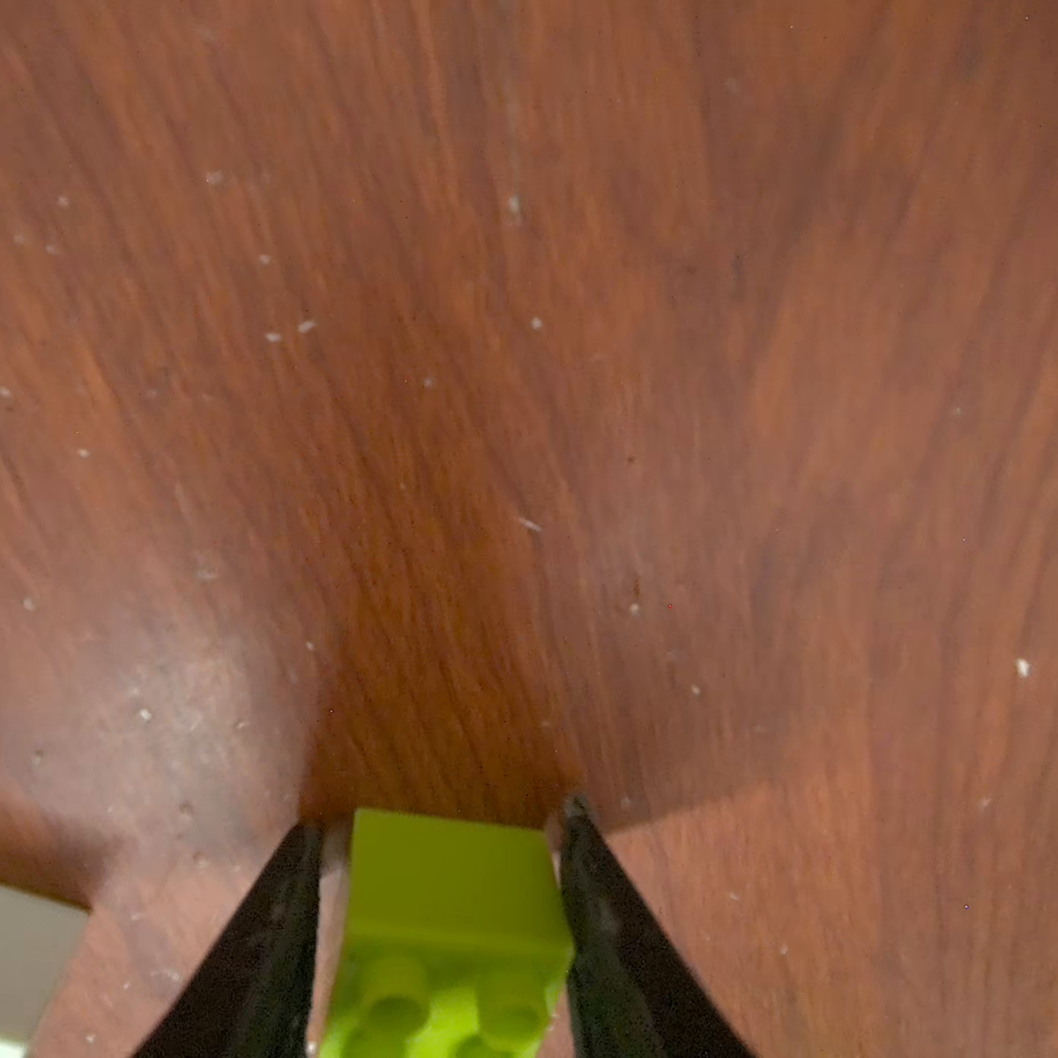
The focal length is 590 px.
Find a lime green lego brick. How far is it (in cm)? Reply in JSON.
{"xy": [460, 949], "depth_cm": 7.4}
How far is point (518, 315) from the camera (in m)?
0.069
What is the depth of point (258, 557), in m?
0.076
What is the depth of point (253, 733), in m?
0.085
